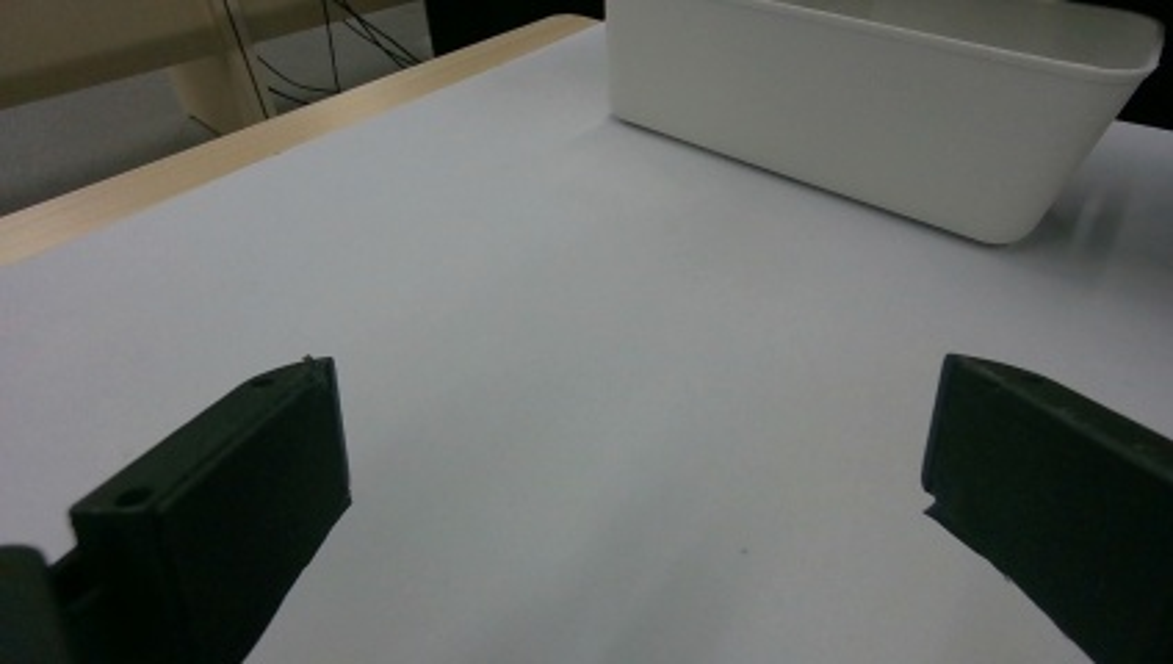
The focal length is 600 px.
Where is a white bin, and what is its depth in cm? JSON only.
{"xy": [925, 103], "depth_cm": 29.0}
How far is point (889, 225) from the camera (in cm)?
33.8
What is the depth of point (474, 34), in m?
1.474
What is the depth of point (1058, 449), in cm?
7.2
